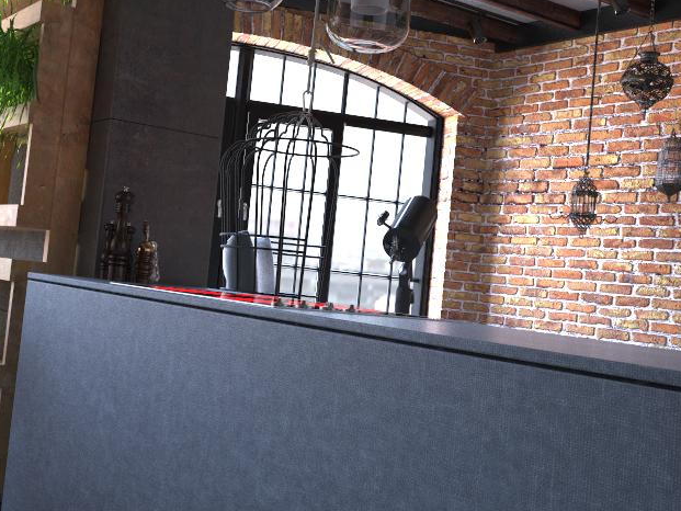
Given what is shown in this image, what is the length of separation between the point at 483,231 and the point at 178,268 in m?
3.85

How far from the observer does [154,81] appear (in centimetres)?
306

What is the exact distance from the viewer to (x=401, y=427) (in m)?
1.49

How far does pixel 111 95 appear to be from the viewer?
299 centimetres

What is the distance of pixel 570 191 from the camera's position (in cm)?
574

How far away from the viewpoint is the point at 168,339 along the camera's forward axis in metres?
2.10

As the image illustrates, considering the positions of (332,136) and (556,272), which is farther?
(332,136)

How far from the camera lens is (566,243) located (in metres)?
6.13

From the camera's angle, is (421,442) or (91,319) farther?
(91,319)

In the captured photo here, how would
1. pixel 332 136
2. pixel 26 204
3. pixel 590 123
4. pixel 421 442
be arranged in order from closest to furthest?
pixel 421 442 → pixel 26 204 → pixel 590 123 → pixel 332 136

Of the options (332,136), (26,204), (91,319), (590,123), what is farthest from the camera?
(332,136)

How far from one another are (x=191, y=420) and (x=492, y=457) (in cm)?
82

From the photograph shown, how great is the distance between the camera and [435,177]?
6829mm

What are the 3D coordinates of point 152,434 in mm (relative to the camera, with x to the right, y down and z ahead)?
(-409, 391, 2114)

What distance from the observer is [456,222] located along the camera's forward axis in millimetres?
6662

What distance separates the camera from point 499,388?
1.34 m

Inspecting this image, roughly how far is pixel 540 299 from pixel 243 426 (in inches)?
183

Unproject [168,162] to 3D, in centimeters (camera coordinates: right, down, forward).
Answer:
(-56, -30, 310)

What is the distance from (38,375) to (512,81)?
4.64 meters

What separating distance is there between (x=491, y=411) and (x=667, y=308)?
449cm

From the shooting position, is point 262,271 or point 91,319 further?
point 262,271

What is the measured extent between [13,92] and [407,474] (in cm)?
213

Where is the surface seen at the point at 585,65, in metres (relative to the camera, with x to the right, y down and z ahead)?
(1.51, -1.18, 6.14)
